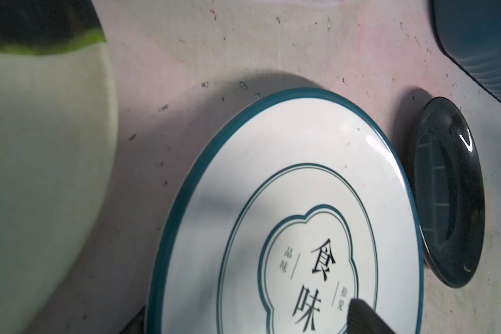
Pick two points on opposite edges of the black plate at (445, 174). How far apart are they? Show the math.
True size ~ 14.7 cm
Opposite edges: (429, 101), (467, 282)
Size in the image = sqrt((467 - 429)**2 + (282 - 101)**2) = 185 px
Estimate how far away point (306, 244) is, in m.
0.132
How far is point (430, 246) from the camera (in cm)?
20.9
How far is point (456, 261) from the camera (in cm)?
22.6
